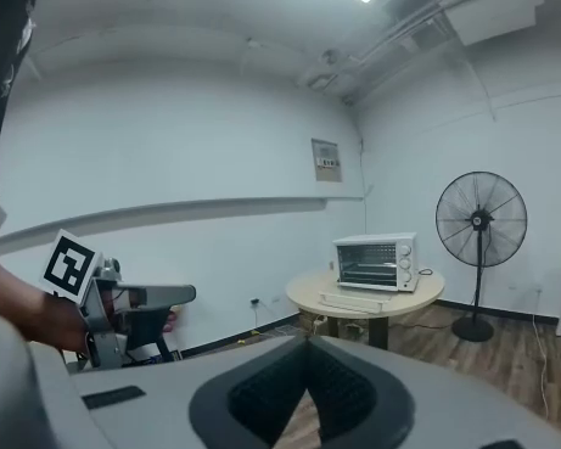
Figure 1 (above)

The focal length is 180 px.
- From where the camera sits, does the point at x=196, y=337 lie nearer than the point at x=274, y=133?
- Yes.
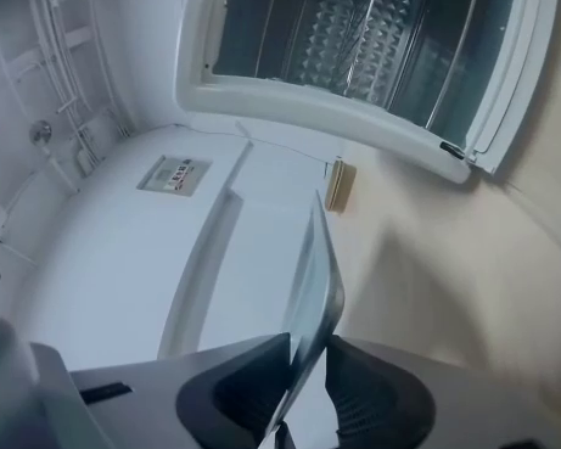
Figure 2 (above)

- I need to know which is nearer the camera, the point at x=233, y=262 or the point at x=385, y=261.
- The point at x=385, y=261.
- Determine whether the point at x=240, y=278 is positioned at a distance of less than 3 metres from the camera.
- Yes.
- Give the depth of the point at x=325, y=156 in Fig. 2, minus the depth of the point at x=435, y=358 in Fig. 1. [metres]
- 0.87 metres.
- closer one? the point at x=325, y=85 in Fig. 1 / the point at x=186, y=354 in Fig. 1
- The point at x=186, y=354 in Fig. 1.
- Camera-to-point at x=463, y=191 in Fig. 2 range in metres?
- Around 0.13 metres.
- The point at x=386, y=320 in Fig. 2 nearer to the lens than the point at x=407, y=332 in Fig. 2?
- No.
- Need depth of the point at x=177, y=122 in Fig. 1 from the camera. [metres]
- Around 1.61 metres.
